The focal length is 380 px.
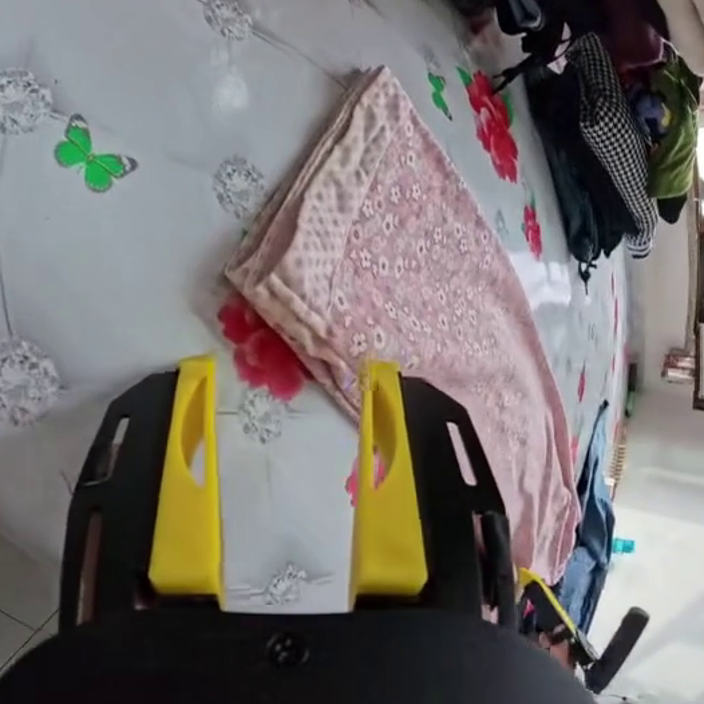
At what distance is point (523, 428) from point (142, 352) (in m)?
0.49

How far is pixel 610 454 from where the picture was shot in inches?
64.47

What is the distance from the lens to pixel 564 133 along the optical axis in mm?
545

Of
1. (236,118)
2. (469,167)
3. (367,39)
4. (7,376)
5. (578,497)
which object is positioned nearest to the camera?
(7,376)

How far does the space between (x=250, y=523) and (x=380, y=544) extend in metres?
0.15

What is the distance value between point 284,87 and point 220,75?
0.04 meters

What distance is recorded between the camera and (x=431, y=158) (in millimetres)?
307

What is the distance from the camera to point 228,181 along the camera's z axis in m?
0.18

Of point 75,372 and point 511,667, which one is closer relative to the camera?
point 511,667

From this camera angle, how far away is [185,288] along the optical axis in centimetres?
16.6

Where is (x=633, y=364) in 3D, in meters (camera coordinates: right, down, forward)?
(1.751, 0.071, 1.993)

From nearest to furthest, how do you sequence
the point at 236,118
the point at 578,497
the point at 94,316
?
the point at 94,316, the point at 236,118, the point at 578,497

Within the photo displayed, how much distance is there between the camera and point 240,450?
0.19 meters

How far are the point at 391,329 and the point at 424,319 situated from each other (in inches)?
1.79

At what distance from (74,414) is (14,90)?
149 millimetres

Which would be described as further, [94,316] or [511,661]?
[94,316]

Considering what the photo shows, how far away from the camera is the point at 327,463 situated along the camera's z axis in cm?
24.0

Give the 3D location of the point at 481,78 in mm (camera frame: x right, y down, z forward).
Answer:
(179, -351, 405)

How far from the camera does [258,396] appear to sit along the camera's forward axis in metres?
0.20

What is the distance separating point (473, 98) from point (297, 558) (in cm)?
49.8

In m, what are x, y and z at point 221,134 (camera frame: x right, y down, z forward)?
(-0.067, -0.118, 0.174)

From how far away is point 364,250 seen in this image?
25.3cm

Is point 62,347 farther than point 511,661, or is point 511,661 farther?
point 62,347
